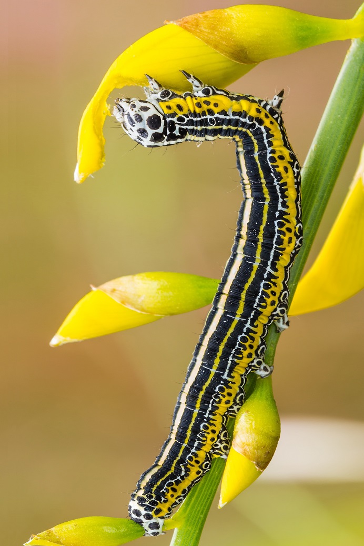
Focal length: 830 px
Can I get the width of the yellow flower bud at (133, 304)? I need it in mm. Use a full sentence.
In reality, the yellow flower bud at (133, 304) is 3 millimeters wide.
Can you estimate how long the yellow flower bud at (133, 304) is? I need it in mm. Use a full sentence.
Taking its longest dimension, the yellow flower bud at (133, 304) measures about 11 millimeters.
